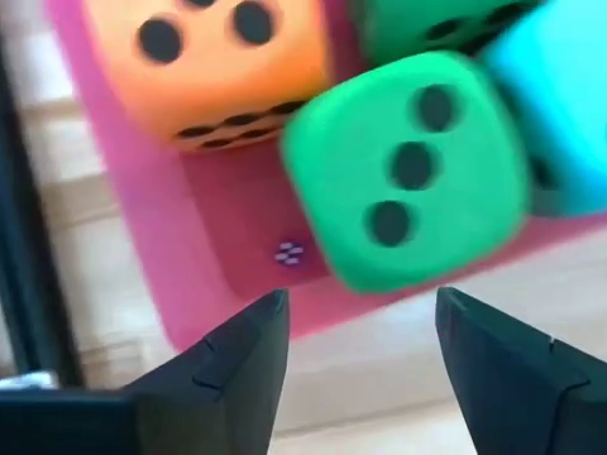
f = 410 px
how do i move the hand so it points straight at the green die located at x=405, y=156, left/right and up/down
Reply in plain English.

Slide 17 millimetres to the right and 31 millimetres up.

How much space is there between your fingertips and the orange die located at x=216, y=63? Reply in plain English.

Approximately 95 millimetres.

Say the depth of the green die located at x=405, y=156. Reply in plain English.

143 millimetres, roughly.

